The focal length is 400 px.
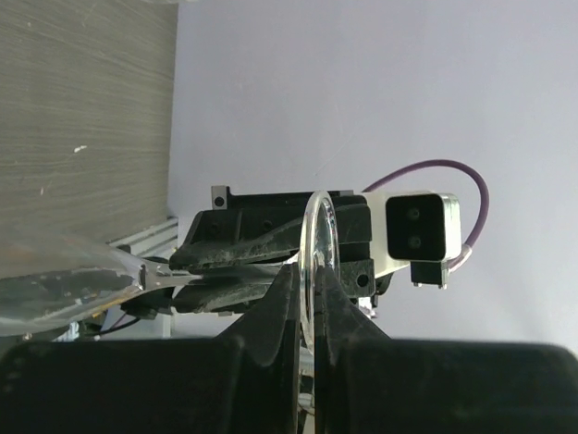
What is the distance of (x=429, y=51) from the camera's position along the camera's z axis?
30.41 inches

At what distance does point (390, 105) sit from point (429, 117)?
0.08 meters

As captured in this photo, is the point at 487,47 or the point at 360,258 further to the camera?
the point at 487,47

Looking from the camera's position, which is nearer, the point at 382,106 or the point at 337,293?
the point at 337,293

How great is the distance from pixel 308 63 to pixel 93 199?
1.573 ft

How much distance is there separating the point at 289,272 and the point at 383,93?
0.75 meters

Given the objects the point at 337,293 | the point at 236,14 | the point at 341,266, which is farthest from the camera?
the point at 236,14

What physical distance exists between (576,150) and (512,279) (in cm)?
29.3

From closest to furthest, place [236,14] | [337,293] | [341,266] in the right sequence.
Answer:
[337,293]
[341,266]
[236,14]

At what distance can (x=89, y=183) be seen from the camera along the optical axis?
608 mm

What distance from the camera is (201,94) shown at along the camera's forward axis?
851mm

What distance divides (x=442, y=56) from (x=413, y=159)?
0.21m

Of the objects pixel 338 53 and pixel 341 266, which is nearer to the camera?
pixel 341 266

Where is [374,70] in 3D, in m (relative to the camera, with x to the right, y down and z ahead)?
(0.172, -0.294, 0.794)

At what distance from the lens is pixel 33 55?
1.577 ft

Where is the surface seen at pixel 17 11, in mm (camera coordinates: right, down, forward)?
(-298, -225, 452)

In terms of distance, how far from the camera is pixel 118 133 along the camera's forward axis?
66.6cm

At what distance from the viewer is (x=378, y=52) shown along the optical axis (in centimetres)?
78.7

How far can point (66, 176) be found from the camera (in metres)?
0.56

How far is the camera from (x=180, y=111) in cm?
86.2

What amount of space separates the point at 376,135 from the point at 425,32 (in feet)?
0.72

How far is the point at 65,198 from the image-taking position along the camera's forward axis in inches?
22.15

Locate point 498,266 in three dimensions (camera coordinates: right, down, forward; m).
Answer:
(0.450, 0.105, 0.827)
